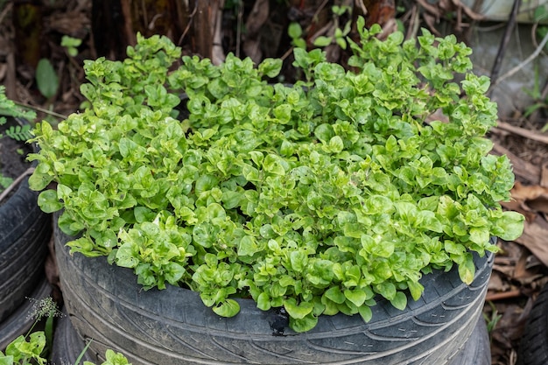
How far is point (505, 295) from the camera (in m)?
2.957
